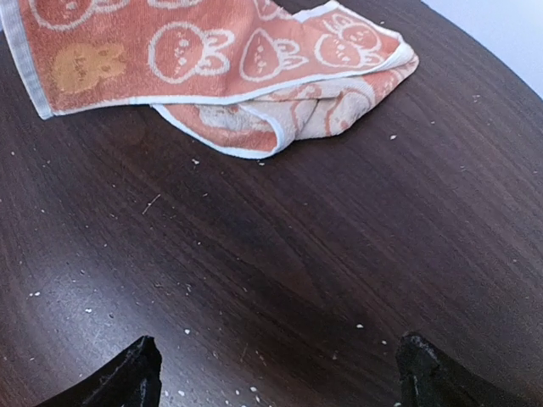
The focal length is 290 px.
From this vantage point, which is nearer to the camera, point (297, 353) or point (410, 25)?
point (297, 353)

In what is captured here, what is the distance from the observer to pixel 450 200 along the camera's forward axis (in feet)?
0.68

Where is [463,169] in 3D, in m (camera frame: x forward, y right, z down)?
(0.219, 0.168, -0.029)

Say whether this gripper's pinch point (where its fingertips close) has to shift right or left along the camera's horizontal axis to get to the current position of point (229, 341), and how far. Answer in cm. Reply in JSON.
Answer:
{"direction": "left", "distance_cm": 3.0}

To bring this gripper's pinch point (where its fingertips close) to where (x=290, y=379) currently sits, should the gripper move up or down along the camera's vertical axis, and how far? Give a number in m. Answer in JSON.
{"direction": "down", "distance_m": 0.055}

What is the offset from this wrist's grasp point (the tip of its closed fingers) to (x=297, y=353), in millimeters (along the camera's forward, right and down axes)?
(68, 12, 39)

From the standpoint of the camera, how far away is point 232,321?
0.17m

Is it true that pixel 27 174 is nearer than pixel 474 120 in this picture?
Yes

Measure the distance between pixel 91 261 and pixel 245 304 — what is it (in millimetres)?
112

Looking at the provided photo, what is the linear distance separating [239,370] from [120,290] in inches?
3.65

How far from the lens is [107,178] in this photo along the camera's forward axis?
0.19 meters

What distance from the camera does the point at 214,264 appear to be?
17.6 cm

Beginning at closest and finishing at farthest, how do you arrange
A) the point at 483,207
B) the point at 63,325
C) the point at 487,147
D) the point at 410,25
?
1. the point at 63,325
2. the point at 483,207
3. the point at 487,147
4. the point at 410,25

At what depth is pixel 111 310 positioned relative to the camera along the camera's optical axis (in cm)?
15.9

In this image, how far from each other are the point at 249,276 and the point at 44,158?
205 millimetres

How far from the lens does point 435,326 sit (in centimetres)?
17.0

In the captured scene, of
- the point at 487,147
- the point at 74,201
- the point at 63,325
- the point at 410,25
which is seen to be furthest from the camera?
the point at 410,25

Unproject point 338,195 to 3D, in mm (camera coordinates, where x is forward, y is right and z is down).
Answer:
(200, 44, -4)

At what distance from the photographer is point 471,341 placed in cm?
16.6

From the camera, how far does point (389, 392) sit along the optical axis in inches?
6.00

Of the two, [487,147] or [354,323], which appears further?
[487,147]

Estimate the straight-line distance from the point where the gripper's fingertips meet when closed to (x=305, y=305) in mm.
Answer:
82

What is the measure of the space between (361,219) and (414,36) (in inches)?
10.07

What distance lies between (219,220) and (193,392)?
0.11m

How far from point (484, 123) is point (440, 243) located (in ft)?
0.52

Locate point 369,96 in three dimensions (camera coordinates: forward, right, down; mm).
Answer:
(210, 74, -84)

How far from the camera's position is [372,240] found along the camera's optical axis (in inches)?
7.47
